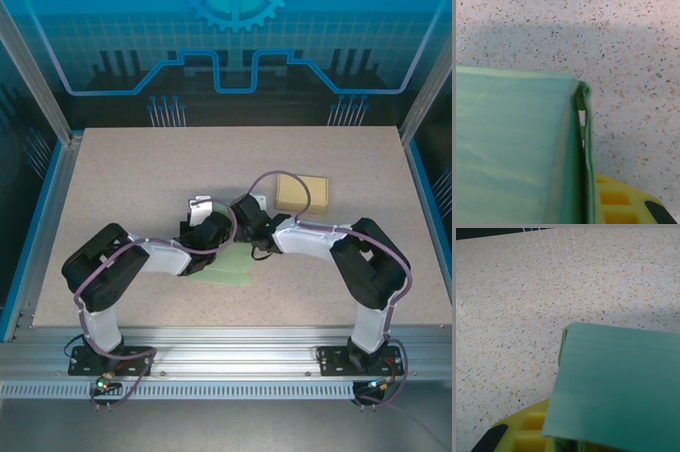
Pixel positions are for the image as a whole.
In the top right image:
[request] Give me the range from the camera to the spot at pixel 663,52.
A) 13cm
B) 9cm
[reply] A
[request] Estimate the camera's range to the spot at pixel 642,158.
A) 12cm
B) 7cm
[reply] A
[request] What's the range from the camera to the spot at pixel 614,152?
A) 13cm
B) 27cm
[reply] A
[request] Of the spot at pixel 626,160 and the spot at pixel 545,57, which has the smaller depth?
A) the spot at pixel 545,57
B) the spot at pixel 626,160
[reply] B
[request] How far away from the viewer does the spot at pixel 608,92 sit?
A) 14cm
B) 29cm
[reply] A
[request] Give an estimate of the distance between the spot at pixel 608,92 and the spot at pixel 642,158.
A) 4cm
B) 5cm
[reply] B
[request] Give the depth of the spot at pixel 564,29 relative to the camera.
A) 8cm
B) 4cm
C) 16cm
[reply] C
